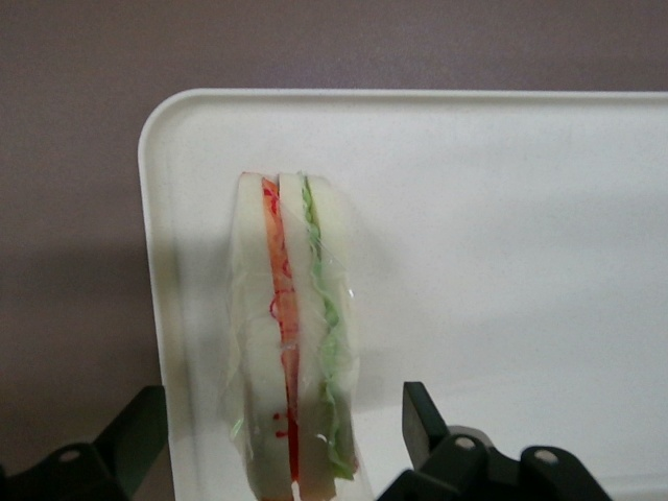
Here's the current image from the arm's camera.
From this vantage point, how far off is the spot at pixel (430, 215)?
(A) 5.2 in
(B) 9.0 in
B
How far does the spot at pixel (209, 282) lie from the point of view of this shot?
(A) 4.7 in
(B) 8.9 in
B
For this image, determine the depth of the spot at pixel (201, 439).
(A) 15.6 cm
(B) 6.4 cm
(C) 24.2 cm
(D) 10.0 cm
C
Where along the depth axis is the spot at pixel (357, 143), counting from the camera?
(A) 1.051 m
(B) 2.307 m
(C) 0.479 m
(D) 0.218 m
D
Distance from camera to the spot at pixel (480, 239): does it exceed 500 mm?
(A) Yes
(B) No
B
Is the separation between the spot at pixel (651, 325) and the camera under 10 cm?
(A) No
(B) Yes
A
